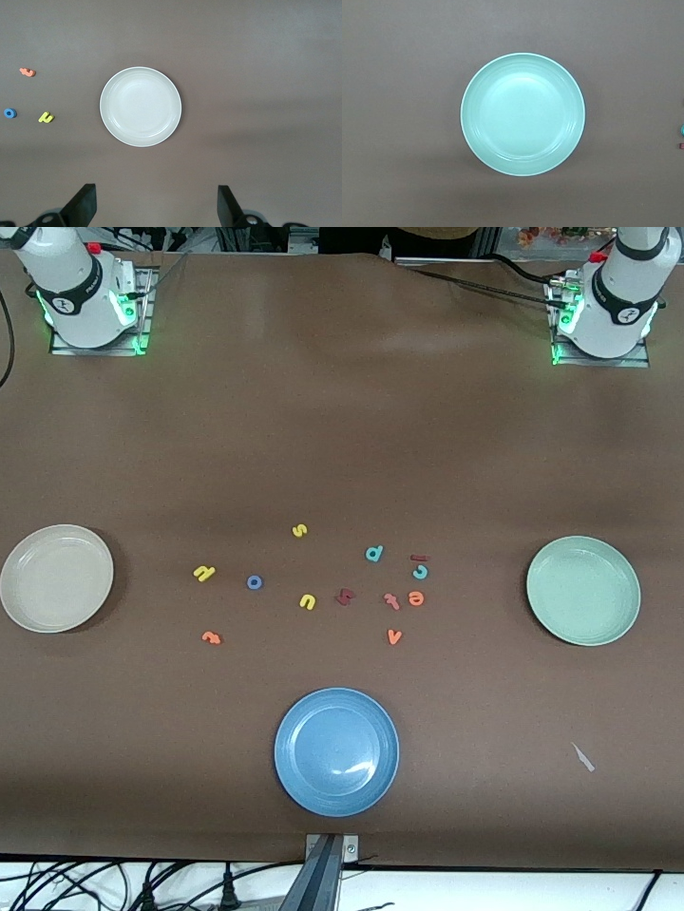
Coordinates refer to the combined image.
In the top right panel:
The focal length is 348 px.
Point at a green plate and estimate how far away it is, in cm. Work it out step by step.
Location: (522, 114)
Opposite edges: (478, 158), (566, 70)
Size in the image = sqrt((566 - 478)**2 + (158 - 70)**2) = 124 px
Actual size ~ 19.8 cm
Depth = focal length * actual size / size in the image = 348 * 19.8 / 124 = 55.6 cm
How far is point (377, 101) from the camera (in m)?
0.576
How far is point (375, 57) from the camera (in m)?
0.569
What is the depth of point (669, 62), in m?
0.567
